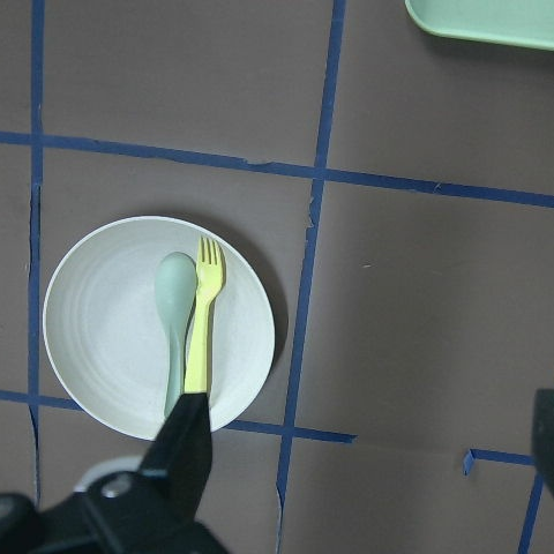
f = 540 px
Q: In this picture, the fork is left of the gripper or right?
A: Left.
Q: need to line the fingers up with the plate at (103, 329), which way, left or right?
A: Left.
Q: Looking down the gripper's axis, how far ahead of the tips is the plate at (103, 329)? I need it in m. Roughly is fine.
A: About 0.31 metres.
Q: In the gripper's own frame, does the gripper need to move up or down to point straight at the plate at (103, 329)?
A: Down.
